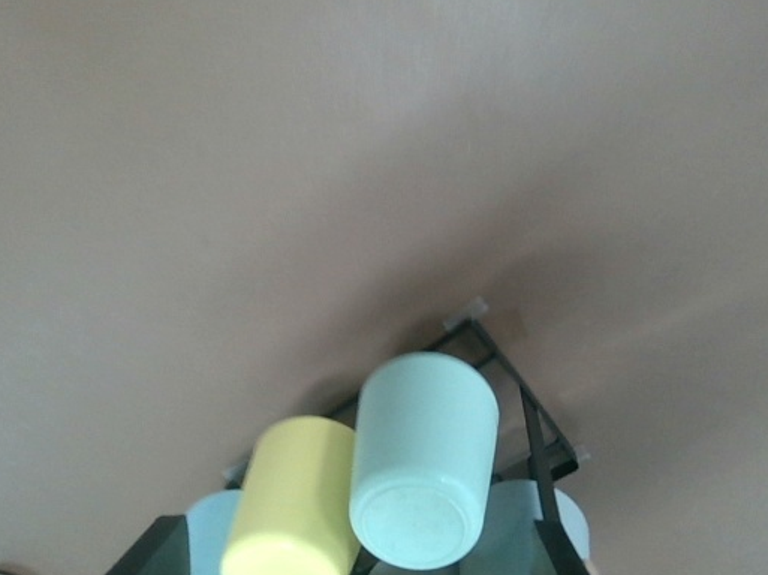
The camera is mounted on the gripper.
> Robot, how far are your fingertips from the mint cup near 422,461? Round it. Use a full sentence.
The mint cup near 422,461 sits 3 inches from the gripper's fingertips.
